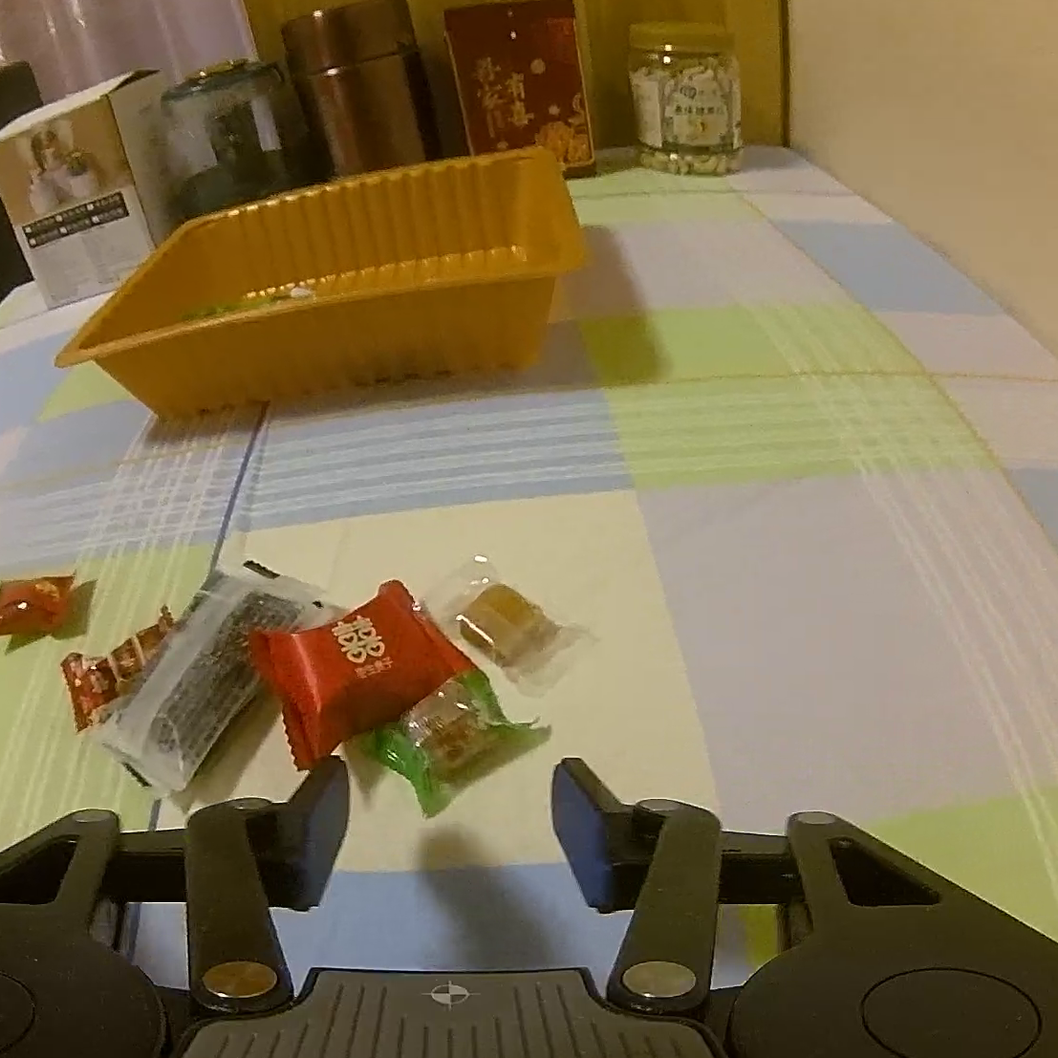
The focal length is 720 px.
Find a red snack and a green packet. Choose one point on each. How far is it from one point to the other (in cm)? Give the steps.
Red snack: pixel (352, 676), depth ≈ 20.0 cm
Green packet: pixel (458, 732), depth ≈ 19.9 cm
Gap across the image ≈ 3.4 cm
Depth gap = 20.0 − 19.9 = 0.1 cm
Total distance = √(gap across the image² + depth gap²) = √(3.4² + 0.1²) = 3.4 cm
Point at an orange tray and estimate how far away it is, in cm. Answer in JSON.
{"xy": [394, 300], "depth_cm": 29.8}
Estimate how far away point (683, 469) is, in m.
0.275
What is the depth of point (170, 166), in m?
0.507
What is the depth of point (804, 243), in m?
0.408
